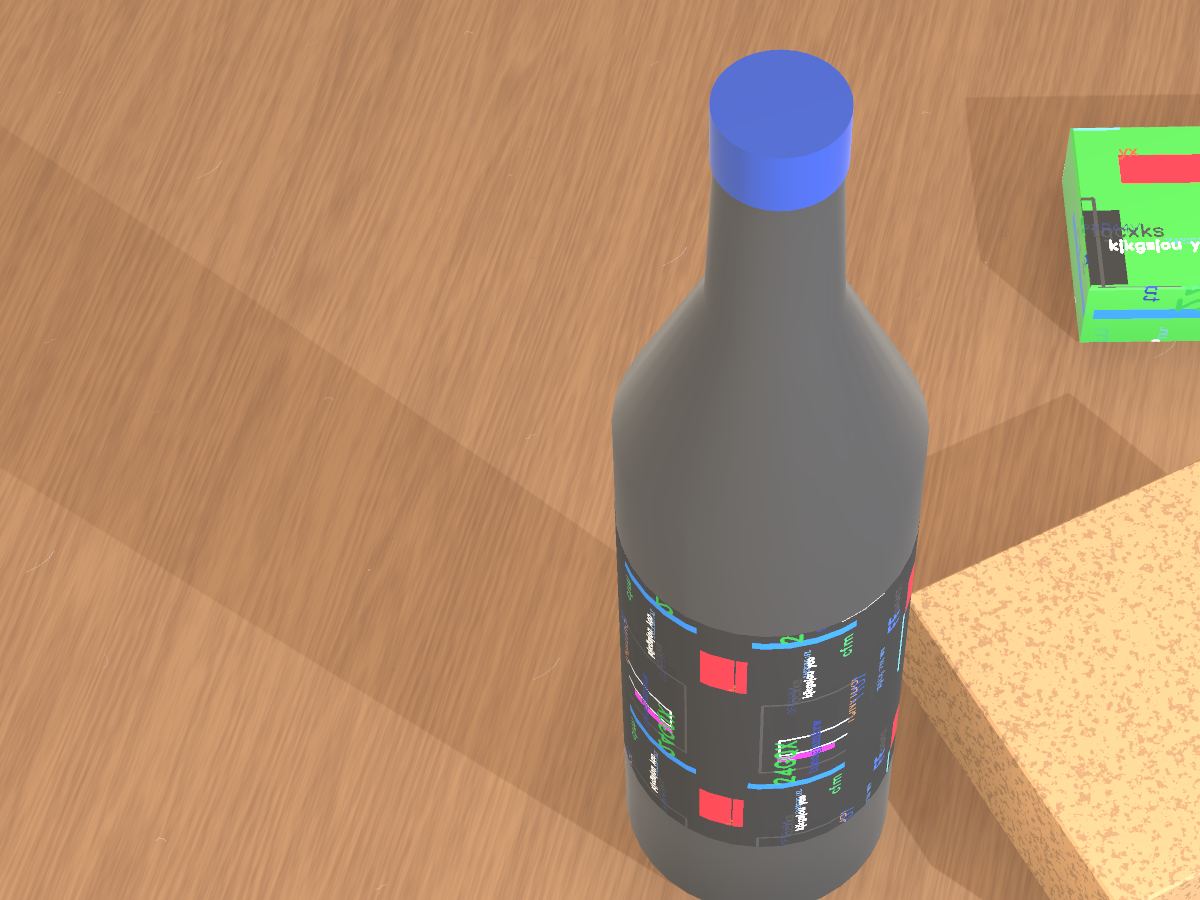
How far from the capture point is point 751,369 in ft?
2.19

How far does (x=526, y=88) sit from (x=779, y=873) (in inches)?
12.67

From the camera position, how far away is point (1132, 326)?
948mm

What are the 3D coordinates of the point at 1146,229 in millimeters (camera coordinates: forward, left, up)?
(946, -173, 70)

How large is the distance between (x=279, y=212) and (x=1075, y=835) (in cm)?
35.3

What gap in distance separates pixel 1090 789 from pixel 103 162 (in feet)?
1.33

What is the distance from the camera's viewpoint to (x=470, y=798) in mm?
868

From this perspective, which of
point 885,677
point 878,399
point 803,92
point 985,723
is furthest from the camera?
point 985,723

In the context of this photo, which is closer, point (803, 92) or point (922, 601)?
point (803, 92)

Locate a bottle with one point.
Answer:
[766, 519]

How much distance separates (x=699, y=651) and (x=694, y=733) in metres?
0.04

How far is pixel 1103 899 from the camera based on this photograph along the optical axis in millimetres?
804

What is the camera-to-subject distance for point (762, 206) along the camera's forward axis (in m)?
0.62

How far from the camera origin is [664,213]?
99.1cm

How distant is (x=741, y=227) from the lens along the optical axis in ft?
2.08

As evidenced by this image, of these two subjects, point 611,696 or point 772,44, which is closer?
point 611,696

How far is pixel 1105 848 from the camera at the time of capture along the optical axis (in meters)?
0.81

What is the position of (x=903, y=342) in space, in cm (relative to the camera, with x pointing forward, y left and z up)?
(95.8, -9.8, 3.5)
